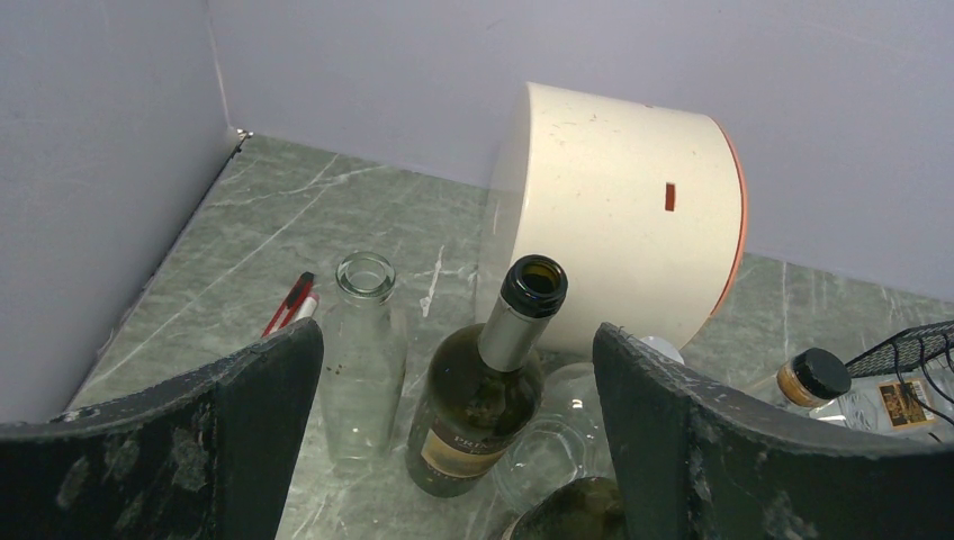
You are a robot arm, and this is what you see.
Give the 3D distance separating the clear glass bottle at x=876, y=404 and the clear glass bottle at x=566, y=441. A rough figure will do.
about 324 millimetres
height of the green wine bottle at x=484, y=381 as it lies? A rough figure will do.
about 290 millimetres
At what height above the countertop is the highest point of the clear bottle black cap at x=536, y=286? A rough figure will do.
about 292 millimetres
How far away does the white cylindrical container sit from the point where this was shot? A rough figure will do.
about 351 millimetres
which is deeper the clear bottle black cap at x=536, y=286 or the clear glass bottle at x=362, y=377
the clear glass bottle
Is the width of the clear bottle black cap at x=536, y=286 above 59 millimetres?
no
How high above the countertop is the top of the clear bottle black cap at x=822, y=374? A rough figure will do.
about 253 millimetres
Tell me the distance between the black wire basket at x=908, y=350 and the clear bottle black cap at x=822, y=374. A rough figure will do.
about 318 millimetres
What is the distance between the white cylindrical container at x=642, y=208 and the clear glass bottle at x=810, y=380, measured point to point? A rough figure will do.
about 150 millimetres
